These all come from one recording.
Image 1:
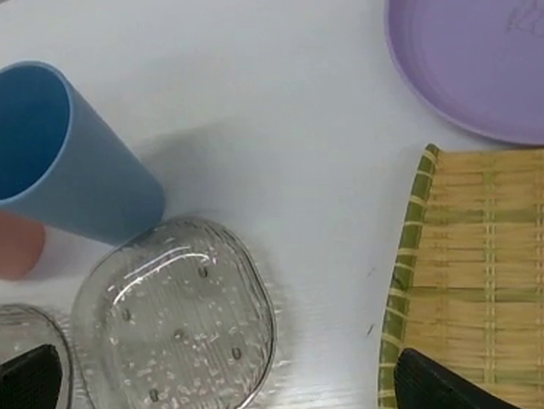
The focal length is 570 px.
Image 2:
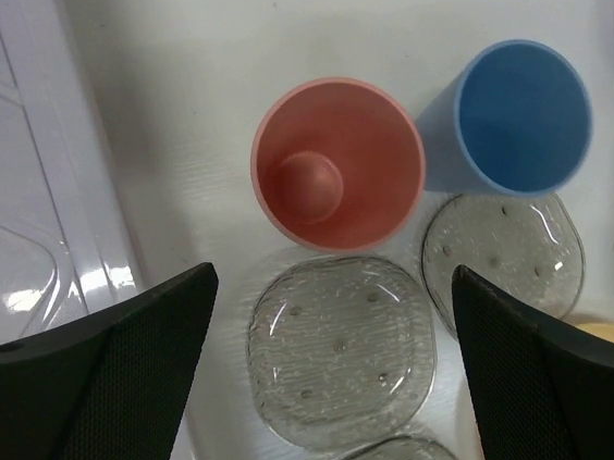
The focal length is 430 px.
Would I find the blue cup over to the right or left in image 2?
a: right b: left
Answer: a
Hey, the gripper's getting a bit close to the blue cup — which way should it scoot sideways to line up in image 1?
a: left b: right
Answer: a
